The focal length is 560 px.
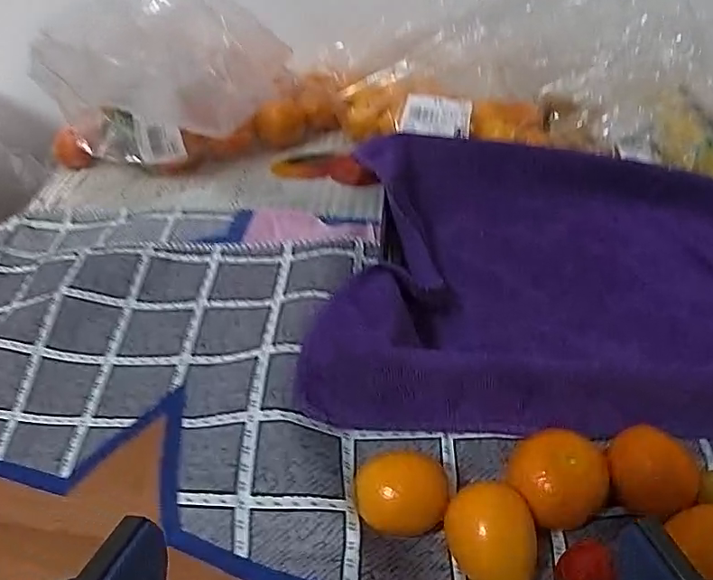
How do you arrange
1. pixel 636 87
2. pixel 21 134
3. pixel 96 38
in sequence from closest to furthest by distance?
pixel 96 38
pixel 636 87
pixel 21 134

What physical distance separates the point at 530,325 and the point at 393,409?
0.09m

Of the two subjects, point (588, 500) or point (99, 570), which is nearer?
point (99, 570)

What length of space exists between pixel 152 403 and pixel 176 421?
19 millimetres

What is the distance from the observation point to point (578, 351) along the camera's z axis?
262 mm

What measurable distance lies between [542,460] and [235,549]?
12.0cm

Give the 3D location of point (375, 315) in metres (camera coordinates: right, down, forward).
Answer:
(0.008, 0.011, 0.232)

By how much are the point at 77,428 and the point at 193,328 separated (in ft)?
0.26

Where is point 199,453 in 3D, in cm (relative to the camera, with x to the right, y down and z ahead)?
(-6.5, 6.6, 21.5)

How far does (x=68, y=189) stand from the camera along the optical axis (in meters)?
0.40

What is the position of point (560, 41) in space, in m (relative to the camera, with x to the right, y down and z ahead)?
(0.160, -0.207, 0.399)

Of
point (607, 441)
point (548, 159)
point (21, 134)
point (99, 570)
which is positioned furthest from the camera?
point (21, 134)

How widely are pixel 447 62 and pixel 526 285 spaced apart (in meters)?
0.21

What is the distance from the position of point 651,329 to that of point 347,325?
17.1cm

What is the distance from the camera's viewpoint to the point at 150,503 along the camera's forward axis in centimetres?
19.9

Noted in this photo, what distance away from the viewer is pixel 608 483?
0.610ft

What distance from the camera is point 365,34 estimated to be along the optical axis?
17.99 inches

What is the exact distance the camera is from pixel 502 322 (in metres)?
0.28

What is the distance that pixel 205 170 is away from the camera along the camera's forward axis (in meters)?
0.40

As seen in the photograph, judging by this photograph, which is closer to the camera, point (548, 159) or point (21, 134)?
point (548, 159)

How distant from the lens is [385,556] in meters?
0.19

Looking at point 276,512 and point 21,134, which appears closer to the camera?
point 276,512

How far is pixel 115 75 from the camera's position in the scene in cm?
28.2
